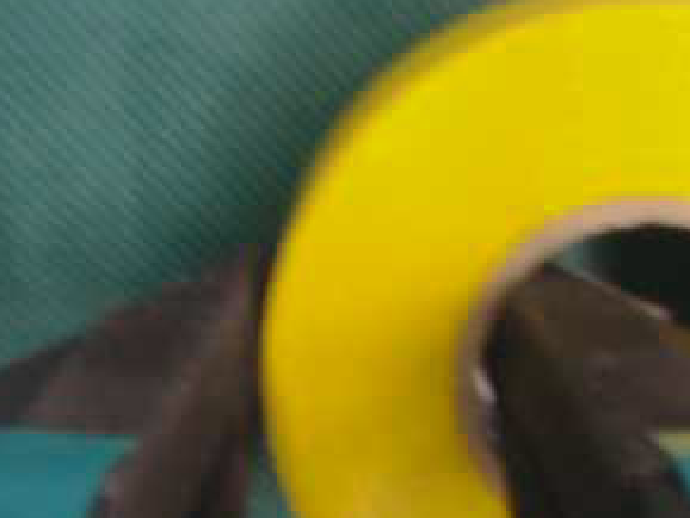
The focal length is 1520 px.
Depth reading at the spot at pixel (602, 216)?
In camera coordinates, the spot at pixel (602, 216) has a depth of 13.1 centimetres.
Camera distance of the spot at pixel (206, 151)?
The range from the camera to the spot at pixel (206, 151) is 15.8 centimetres.
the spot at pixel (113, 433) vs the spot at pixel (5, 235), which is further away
Given the spot at pixel (113, 433) and the spot at pixel (5, 235), the farther one from the lens is the spot at pixel (5, 235).
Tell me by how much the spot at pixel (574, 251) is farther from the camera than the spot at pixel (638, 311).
The camera's distance to the spot at pixel (574, 251) is greater than its distance to the spot at pixel (638, 311) by 2.3 centimetres.
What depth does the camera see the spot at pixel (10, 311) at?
Seen from the camera, the spot at pixel (10, 311) lies at a depth of 16.0 centimetres.
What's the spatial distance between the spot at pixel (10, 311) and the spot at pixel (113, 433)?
The distance from the spot at pixel (10, 311) to the spot at pixel (113, 433) is 5.5 centimetres.
